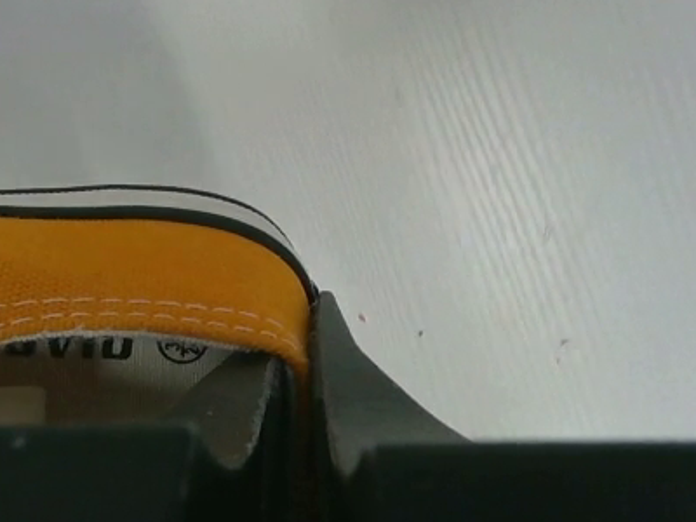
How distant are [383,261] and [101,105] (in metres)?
0.122

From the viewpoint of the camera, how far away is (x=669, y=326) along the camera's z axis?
0.287 metres

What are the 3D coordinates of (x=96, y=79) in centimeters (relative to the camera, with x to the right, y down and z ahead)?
(-9.2, -6.6, 24.0)

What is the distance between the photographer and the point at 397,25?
0.797 feet

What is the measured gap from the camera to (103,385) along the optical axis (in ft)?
0.418

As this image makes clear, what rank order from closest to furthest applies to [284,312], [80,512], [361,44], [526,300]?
[80,512]
[284,312]
[361,44]
[526,300]

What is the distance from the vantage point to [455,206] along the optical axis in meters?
0.265

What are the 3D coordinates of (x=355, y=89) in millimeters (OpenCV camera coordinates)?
(3, -63, 249)

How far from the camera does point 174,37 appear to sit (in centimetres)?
23.8

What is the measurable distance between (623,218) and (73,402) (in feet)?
0.720

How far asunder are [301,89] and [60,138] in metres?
0.092

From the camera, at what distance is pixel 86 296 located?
0.336ft

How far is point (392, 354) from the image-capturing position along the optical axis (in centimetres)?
28.2

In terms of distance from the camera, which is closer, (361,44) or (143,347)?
(143,347)

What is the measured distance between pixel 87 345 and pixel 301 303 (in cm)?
4.1

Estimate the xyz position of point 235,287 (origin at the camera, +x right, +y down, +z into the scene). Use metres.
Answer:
(-0.019, 0.004, 0.113)

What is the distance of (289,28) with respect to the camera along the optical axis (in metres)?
0.240

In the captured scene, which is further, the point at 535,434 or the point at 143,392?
the point at 535,434

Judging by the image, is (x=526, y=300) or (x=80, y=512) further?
(x=526, y=300)

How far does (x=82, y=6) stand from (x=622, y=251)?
22.5 centimetres

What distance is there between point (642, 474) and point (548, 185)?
242mm

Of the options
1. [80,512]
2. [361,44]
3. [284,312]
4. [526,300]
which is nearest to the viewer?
[80,512]

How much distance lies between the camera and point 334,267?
0.269m
